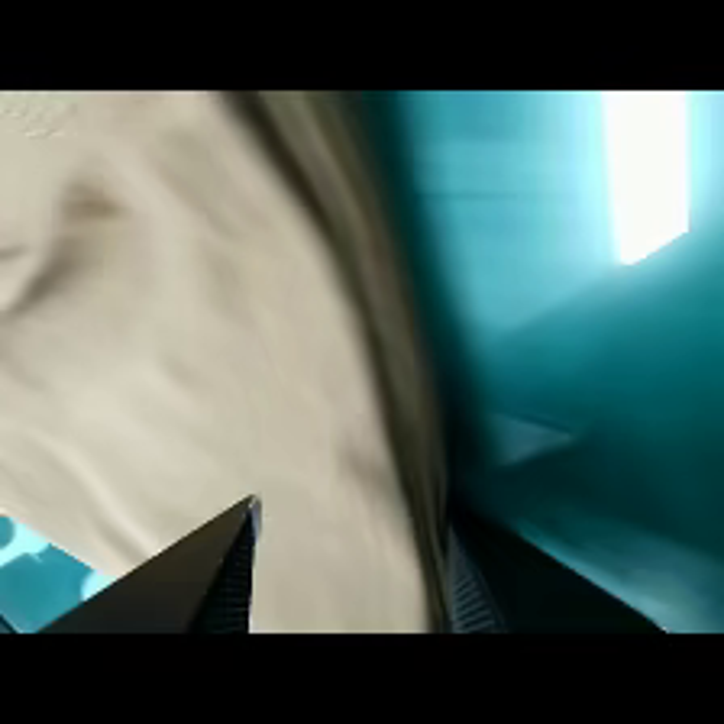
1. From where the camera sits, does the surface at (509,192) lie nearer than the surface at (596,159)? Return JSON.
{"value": false}
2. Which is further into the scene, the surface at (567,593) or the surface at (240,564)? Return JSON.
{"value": "surface at (240,564)"}
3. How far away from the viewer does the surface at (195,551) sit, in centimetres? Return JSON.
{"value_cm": 13.5}
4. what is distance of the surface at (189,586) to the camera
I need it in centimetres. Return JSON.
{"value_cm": 12.0}
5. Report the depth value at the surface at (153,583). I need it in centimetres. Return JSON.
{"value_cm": 12.1}
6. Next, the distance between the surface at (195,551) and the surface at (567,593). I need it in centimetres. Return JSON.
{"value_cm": 6.4}
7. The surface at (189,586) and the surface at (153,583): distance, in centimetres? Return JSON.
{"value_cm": 0.6}
